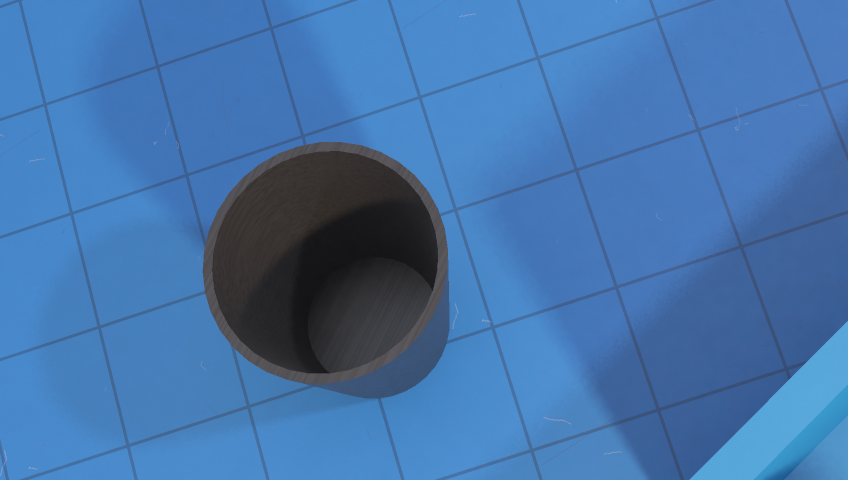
[request] Give me the depth of the cup at (331, 270). (in millimetres) Format: JSON
[reply] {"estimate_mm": 604}
[request] Estimate, in the real 3D scene, the distance from the point at (308, 251) to the cup at (331, 270). (in millimetres) Format: JSON
[reply] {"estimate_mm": 23}
[request] Estimate the camera's range to the point at (10, 52). (in millimetres) Format: JSON
[reply] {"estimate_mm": 653}
[request] Tell me how far into the scene the point at (454, 249) sits, measured from the camera. (in millimetres) Format: JSON
[reply] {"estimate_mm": 607}
[request] Tell me how far into the scene the point at (435, 197) sits, measured from the camera. (in millimetres) Format: JSON
[reply] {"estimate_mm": 613}
[request] Camera distance of the point at (447, 388)? (in millimetres) Format: JSON
[reply] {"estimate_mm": 594}
